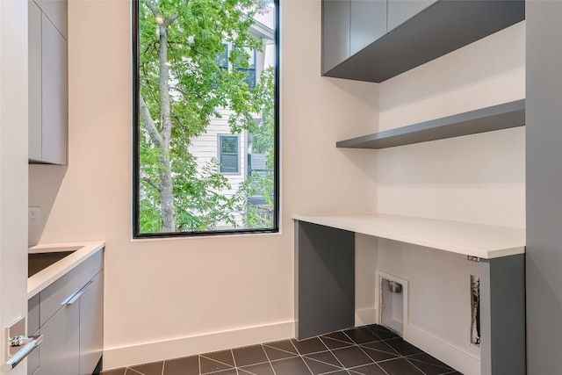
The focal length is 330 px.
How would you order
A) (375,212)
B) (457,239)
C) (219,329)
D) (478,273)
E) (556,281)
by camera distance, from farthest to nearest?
1. (375,212)
2. (219,329)
3. (478,273)
4. (457,239)
5. (556,281)

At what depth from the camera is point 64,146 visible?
1959mm

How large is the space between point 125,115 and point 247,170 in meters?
0.90

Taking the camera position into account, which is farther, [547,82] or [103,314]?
[103,314]

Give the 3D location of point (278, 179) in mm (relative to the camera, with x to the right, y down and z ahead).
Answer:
(-17, -60, 2490)

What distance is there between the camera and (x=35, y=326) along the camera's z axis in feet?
3.72

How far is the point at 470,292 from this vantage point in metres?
1.97

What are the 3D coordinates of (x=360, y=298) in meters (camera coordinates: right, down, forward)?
(0.66, 0.91, 2.71)

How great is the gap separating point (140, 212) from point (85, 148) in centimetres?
52

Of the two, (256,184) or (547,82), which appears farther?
(256,184)

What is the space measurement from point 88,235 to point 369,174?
2.10 m

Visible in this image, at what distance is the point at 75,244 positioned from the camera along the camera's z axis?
6.47ft

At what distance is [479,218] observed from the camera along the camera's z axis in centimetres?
191

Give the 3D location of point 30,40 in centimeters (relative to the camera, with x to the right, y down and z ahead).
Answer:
(-110, -65, 145)

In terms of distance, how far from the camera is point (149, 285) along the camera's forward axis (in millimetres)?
2162

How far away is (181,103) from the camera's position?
7.55 ft

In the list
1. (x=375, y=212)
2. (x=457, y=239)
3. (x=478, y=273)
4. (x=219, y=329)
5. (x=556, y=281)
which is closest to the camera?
(x=556, y=281)

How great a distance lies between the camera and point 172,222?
7.49ft

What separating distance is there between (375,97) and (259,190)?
4.12 feet

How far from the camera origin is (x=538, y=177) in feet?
3.76

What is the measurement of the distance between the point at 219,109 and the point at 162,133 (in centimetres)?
44

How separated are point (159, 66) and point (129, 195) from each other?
0.90 m

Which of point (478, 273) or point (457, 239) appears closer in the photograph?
point (457, 239)
